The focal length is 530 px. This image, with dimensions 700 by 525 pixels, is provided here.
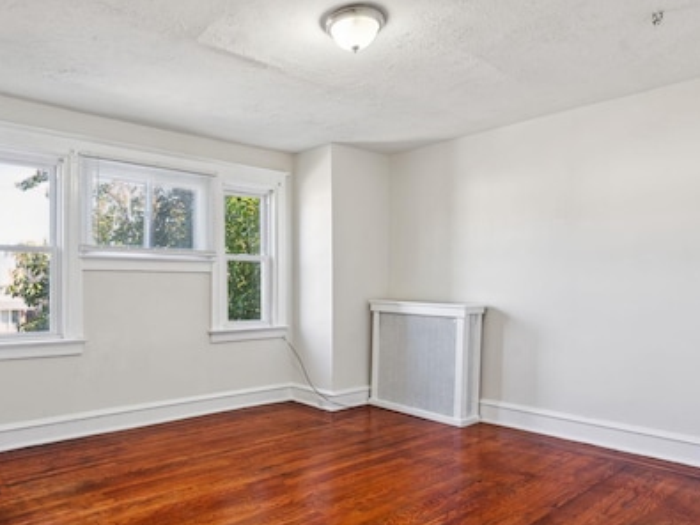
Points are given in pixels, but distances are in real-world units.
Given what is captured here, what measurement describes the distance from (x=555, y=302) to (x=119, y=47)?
11.6 ft

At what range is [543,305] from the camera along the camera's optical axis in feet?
14.4

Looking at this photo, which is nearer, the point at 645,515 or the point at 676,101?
the point at 645,515

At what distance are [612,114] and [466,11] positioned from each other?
189 cm

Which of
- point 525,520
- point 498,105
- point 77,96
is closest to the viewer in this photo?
point 525,520

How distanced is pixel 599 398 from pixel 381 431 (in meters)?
1.57

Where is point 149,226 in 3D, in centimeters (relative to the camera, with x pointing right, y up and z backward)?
(-166, 30, -419)

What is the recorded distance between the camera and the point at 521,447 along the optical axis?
3.90 meters

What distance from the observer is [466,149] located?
4.90 metres

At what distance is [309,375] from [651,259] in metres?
2.88

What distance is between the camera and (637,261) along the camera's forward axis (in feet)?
13.0

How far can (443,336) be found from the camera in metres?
4.59

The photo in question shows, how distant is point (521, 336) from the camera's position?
177 inches

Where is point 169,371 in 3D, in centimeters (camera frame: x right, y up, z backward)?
(-152, -92, -422)

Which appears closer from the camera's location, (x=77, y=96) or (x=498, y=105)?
(x=77, y=96)

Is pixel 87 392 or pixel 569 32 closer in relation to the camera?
pixel 569 32

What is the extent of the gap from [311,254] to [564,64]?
2.57 meters

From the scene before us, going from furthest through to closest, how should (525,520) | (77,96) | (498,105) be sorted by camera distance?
(498,105) > (77,96) > (525,520)

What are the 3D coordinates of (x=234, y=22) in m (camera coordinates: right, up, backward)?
(-0.59, 1.19, -2.64)

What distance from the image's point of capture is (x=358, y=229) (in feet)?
17.0

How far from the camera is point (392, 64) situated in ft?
10.7

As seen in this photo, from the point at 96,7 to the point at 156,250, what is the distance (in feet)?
6.92

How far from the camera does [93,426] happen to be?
370 cm
